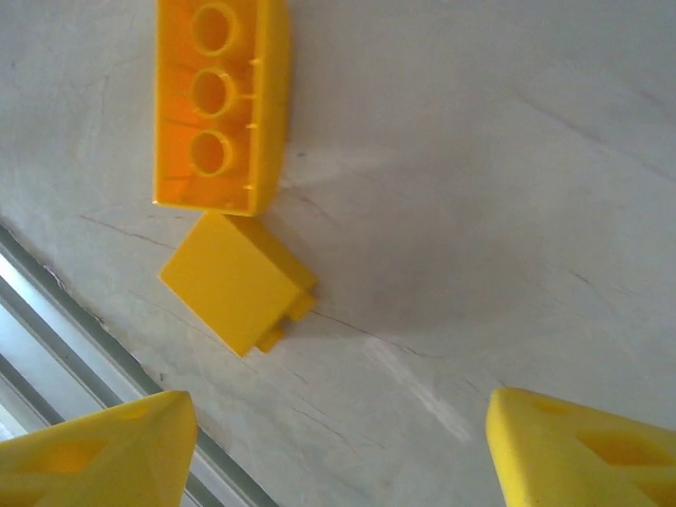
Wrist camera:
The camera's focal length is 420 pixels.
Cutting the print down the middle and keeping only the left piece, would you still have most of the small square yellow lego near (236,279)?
Yes.
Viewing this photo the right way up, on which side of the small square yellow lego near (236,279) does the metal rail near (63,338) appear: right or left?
Left.
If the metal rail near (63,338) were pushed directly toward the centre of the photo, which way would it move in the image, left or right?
Right.
